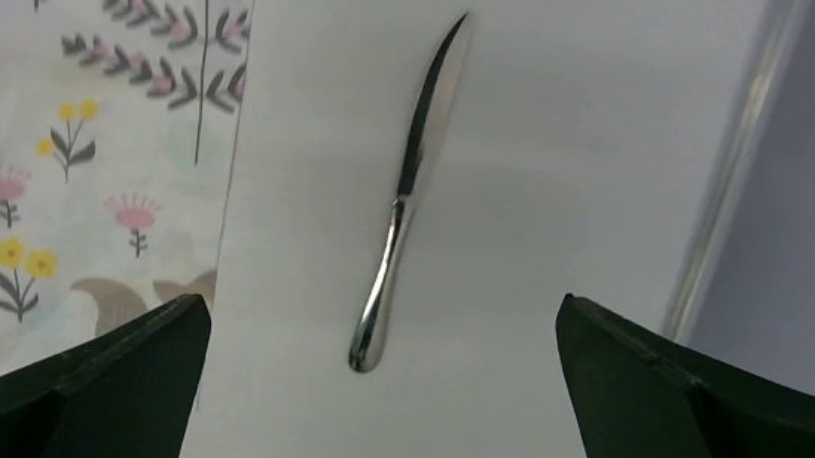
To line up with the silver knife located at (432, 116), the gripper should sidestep right.
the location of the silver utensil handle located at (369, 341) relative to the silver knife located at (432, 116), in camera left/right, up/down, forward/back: 30 mm to the left, 112 mm down and 31 mm forward
